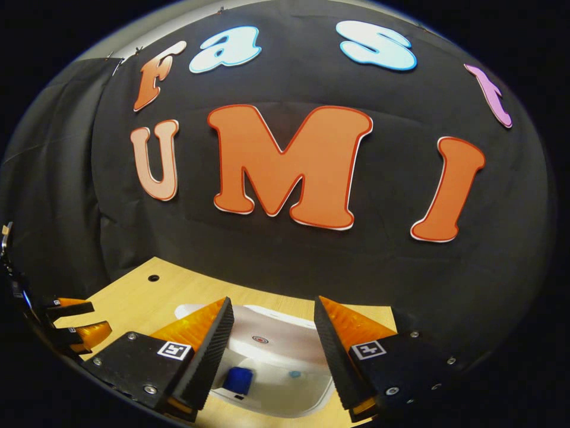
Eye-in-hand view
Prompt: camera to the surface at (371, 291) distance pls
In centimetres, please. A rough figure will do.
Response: Approximately 48 cm

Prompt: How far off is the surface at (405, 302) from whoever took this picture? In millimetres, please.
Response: Approximately 463 mm

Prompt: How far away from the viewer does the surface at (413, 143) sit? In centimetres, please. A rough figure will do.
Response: Approximately 30 cm

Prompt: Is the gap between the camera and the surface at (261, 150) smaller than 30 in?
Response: Yes

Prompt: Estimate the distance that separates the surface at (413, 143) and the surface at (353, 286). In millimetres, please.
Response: Approximately 428 mm

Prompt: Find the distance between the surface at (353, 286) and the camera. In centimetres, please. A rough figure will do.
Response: Approximately 48 cm

